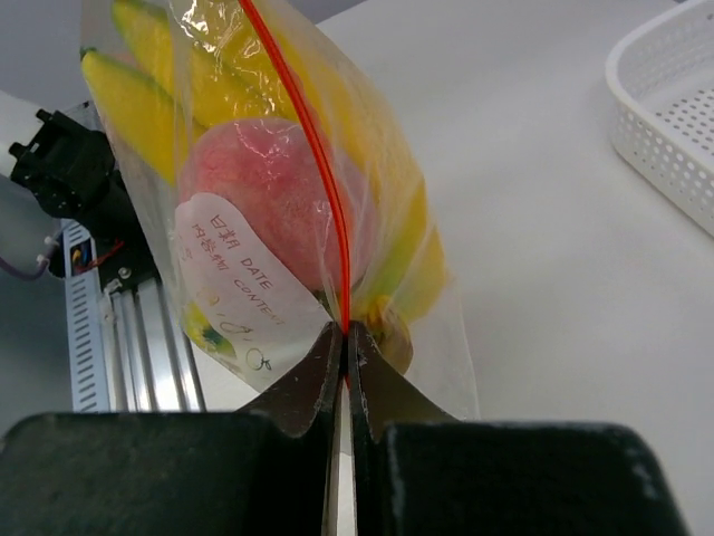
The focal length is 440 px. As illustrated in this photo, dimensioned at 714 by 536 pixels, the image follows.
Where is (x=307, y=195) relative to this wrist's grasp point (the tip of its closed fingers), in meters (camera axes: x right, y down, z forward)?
(-0.013, -0.045, -0.004)

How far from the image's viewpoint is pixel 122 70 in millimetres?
164

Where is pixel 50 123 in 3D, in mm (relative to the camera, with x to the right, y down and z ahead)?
(-302, -146, 426)

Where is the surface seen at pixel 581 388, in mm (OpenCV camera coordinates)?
(183, 94, 353)

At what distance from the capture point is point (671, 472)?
0.312m

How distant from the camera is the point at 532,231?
430 mm

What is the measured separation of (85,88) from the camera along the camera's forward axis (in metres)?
0.697

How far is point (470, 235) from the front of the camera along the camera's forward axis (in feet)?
1.456

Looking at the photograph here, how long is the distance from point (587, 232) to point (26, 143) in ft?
1.789

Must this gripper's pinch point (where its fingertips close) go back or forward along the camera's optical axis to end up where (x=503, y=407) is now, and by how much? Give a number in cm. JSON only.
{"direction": "forward", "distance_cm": 20.9}

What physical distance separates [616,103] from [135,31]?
0.396 m

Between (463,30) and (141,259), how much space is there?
52.3cm

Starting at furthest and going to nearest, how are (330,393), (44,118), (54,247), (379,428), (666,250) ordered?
(54,247), (44,118), (666,250), (330,393), (379,428)

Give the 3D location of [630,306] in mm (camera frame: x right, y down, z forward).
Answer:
(237, 30, 375)

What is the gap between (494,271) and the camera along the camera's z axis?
1.371ft

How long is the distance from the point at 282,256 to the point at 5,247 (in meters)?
0.631

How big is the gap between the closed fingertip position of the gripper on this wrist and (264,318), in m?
0.029

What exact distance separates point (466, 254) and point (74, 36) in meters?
0.652

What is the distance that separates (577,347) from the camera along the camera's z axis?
1.207 feet

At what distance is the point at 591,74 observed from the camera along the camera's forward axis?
514mm

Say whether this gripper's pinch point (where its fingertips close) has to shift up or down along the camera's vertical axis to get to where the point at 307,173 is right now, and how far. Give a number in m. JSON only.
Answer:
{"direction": "up", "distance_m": 0.053}

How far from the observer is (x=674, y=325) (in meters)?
0.359

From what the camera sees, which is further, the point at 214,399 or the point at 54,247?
the point at 54,247

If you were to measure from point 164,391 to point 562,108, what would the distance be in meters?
0.530

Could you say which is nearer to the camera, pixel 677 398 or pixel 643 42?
pixel 677 398

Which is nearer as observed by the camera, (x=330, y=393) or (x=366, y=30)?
(x=330, y=393)

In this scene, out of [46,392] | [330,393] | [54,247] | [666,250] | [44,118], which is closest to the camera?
[330,393]
